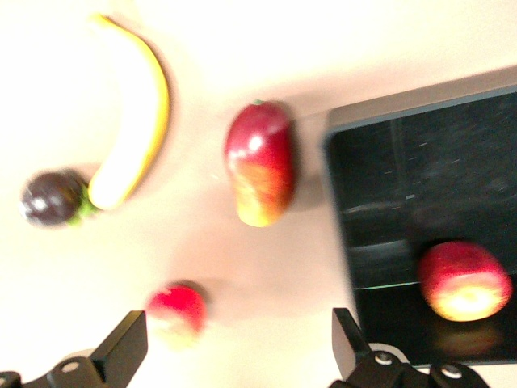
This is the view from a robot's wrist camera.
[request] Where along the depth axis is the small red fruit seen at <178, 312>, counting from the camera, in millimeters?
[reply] 365 millimeters
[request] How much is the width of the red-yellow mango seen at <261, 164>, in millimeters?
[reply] 60 millimeters
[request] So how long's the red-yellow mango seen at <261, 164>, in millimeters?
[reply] 111 millimeters
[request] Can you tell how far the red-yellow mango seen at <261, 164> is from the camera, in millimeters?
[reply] 259 millimeters
